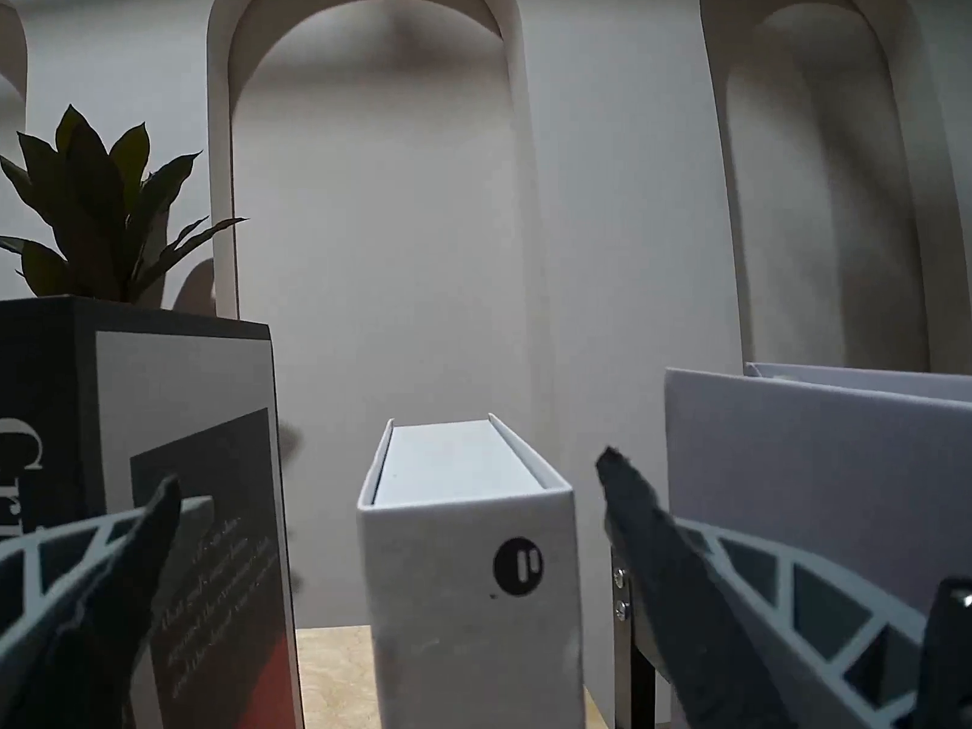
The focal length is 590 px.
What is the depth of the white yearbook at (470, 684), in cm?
12.8
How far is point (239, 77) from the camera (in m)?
1.613
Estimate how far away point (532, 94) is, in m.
1.430
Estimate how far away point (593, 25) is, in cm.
143.7
